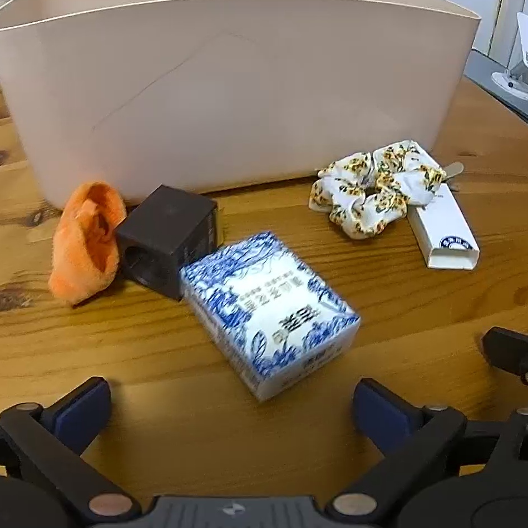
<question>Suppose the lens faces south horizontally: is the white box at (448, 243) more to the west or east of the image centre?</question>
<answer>West.</answer>
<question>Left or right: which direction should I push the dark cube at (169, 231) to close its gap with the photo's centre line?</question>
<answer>Right.</answer>
